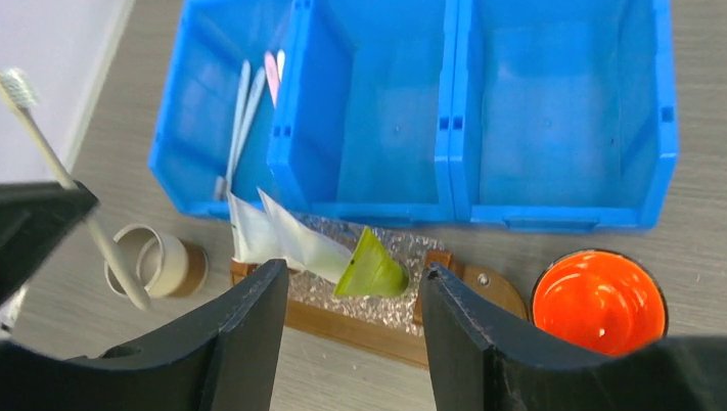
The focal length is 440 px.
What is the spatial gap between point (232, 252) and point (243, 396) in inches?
17.53

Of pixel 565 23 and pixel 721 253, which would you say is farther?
pixel 565 23

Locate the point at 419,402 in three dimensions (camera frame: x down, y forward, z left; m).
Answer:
(0.185, 0.409, -0.053)

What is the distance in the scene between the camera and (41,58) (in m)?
0.67

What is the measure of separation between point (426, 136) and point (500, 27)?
0.462 ft

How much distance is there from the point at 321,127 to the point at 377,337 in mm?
217

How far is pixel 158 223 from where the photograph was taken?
0.57 metres

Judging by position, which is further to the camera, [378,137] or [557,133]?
[378,137]

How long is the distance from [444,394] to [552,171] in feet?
1.20

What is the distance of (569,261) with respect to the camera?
332mm

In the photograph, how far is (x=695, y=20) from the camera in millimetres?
421

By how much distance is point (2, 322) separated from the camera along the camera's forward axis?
0.64 m

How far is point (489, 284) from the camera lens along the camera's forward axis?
39.0 cm

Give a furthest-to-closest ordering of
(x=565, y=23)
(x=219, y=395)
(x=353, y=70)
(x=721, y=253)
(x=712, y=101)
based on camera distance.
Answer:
(x=353, y=70), (x=565, y=23), (x=712, y=101), (x=721, y=253), (x=219, y=395)

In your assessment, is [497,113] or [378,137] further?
[378,137]

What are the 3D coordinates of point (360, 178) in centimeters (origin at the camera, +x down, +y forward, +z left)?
(-3.0, 49.0, 0.4)

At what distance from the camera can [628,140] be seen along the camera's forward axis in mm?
380

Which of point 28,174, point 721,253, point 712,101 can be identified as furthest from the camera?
point 28,174

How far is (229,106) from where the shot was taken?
0.56 m

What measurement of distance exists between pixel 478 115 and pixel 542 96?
8.1 cm

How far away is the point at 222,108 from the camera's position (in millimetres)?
545

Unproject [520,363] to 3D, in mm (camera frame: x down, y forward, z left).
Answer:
(22, 61, -22)

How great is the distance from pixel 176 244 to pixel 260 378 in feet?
1.34
